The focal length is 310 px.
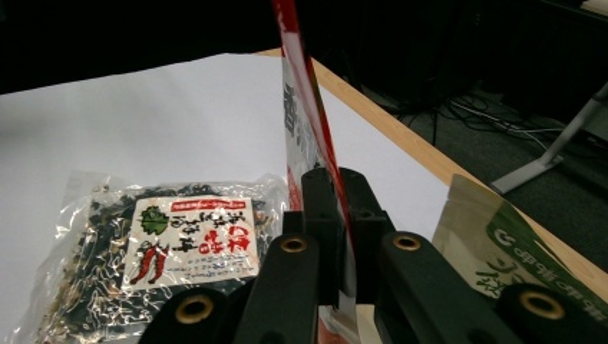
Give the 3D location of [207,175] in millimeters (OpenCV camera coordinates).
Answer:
(-125, 4, 404)

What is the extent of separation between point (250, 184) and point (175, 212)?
0.09 m

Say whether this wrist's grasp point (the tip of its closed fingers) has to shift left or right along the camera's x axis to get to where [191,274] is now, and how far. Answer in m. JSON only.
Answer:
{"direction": "left", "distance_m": 0.112}

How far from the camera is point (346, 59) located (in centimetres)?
160.3

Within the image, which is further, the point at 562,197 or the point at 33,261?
the point at 562,197

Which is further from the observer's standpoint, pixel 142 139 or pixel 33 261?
pixel 142 139

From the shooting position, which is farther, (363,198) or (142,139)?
(142,139)

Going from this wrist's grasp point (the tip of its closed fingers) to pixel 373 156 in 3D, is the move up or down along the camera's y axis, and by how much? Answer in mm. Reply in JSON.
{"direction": "up", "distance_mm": 29}

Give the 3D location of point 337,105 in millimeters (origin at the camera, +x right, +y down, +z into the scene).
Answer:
(60, -117, 548)

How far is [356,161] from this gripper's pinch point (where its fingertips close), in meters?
0.34

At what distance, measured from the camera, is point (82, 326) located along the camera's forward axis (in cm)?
25.3

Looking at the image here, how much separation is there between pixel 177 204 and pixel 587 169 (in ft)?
6.44

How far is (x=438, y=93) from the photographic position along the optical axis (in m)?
1.71

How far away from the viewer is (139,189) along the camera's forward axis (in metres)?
0.36

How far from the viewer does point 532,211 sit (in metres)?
1.32

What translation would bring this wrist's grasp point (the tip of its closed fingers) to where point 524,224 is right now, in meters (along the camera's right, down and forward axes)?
(0.111, 0.022, 0.056)

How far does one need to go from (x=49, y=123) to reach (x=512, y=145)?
1.91 metres

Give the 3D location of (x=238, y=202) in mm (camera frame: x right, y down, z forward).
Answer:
(-73, 35, 353)

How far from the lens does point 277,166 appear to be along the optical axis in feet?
1.40

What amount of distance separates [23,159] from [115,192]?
0.16 meters

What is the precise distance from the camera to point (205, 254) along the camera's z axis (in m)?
0.30

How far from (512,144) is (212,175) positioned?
5.783ft

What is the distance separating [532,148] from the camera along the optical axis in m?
1.64

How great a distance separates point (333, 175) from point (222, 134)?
1.336 ft

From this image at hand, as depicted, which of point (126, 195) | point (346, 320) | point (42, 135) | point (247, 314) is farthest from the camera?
point (42, 135)

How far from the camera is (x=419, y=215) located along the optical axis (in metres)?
0.39

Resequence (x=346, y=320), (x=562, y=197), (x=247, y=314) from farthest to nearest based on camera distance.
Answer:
(x=562, y=197) → (x=346, y=320) → (x=247, y=314)
